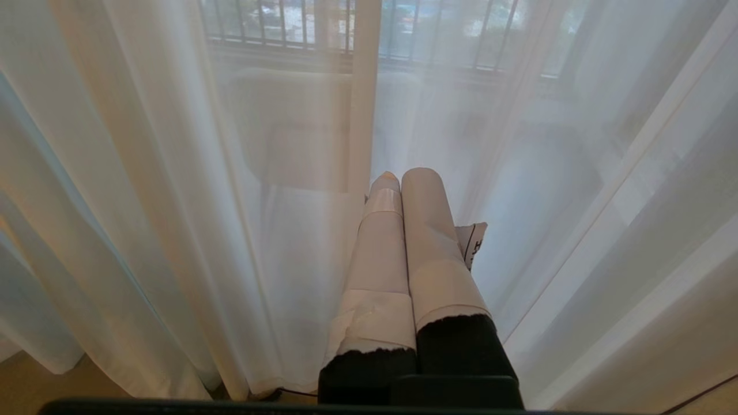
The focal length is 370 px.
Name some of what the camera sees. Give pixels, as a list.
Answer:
- sheers (172, 202)

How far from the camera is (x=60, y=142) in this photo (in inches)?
19.77
